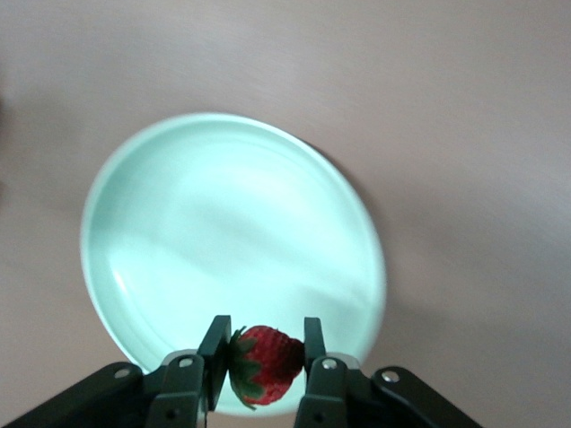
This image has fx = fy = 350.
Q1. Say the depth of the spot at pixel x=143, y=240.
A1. 9.8 inches.

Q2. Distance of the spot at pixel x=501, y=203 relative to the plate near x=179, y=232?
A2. 8.1 inches.

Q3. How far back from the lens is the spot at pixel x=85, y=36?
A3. 9.2 inches.

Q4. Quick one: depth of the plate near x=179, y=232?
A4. 9.6 inches.

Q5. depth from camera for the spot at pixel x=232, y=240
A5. 9.4 inches.

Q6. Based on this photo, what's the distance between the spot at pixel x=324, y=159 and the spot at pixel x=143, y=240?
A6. 5.7 inches.

